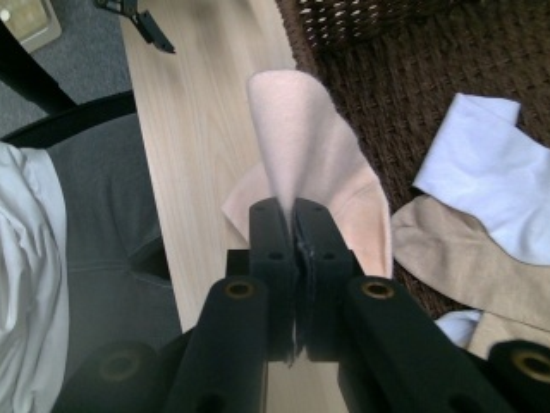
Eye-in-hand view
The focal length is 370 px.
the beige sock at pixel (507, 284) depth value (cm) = 27.1
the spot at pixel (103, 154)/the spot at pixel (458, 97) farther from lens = spot at pixel (103, 154)
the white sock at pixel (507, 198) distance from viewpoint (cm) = 28.2
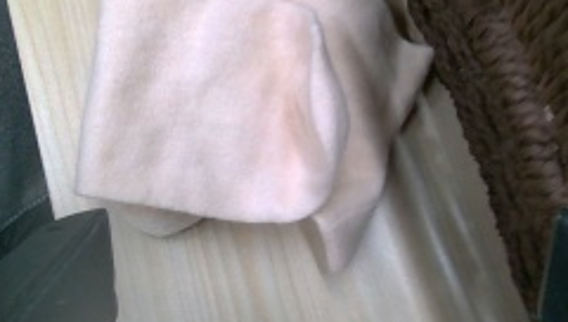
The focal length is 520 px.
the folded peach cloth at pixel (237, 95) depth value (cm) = 18.1
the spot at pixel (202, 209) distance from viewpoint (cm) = 17.9
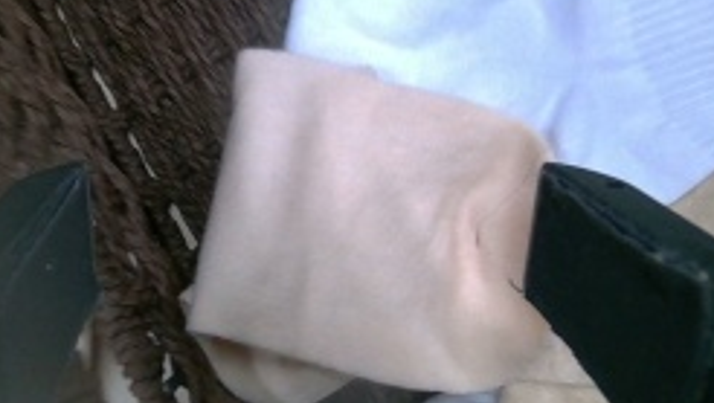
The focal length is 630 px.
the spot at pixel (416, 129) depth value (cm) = 17.8
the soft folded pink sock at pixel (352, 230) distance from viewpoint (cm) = 17.1
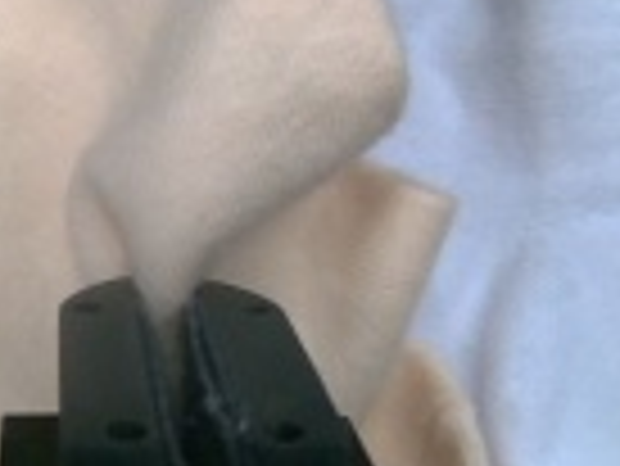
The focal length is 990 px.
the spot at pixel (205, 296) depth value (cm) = 10.6
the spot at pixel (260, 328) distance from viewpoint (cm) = 9.7
